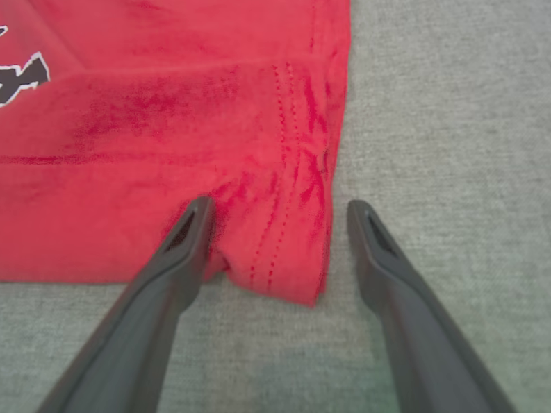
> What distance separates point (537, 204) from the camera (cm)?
I'd estimate 9.6 cm.
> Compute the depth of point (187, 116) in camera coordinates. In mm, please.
Somewhere near 123 mm.
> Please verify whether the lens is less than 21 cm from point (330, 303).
Yep
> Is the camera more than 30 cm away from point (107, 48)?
Nope
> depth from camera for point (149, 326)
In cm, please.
That's 6.8 cm.
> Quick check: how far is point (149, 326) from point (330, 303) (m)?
Looks like 0.049 m.
